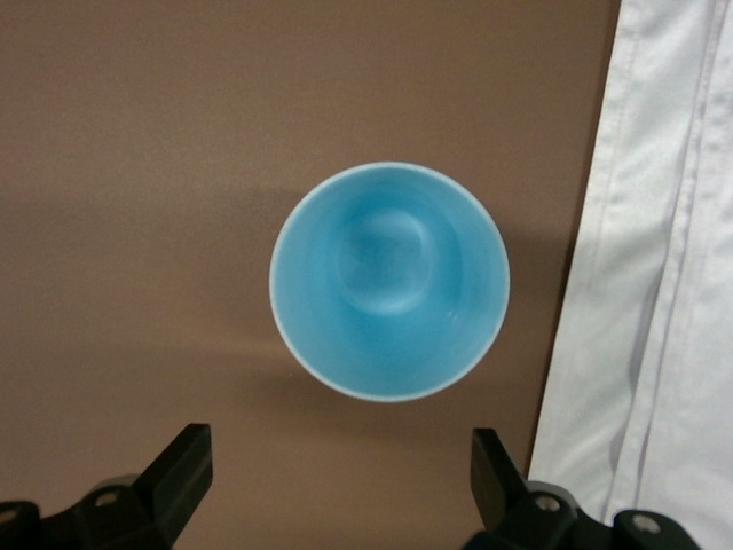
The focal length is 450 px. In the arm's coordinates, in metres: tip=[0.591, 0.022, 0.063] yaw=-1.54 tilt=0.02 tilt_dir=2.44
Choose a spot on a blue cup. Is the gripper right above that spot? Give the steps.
Blue cup: at (391, 266)
Spot straight below the gripper: (352, 386)
Gap right in the picture ~ 0.022 m
Gap up in the picture ~ 0.062 m
Picture right, in the arm's axes = (cos(yaw), sin(yaw)) = (cos(-1.54), sin(-1.54)) = (0.031, -1.000)
Picture up, in the arm's axes = (-sin(yaw), cos(yaw)) = (1.000, 0.031)
Move = gap right * picture right + gap up * picture up = 0.022 * (0.031, -1.000) + 0.062 * (1.000, 0.031) = (0.063, -0.020) m
New position = tip + move = (0.591, 0.022) + (0.063, -0.020) = (0.654, 0.002) m
Distance to move = sqrt(0.063**2 + (-0.020)**2) = 0.066 m
Lined up (within 0.02 m)? 0.066 >= 0.02, so no
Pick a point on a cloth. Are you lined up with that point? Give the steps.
Cloth: at (635, 434)
Spot straight below the gripper: (352, 386)
Gap right in the picture ~ 0.147 m
Gap up in the picture ~ -0.029 m
Picture right, in the arm's axes = (cos(yaw), sin(yaw)) = (cos(-1.54), sin(-1.54)) = (0.031, -1.000)
Picture up, in the arm's axes = (-sin(yaw), cos(yaw)) = (1.000, 0.031)
Move = gap right * picture right + gap up * picture up = 0.147 * (0.031, -1.000) + (-0.029) * (1.000, 0.031) = (-0.024, -0.148) m
New position = tip + move = (0.591, 0.022) + (-0.024, -0.148) = (0.567, -0.126) m
Distance to move = sqrt((-0.024)**2 + (-0.148)**2) = 0.150 m
Lined up (within 0.02 m)? 0.150 >= 0.02, so no
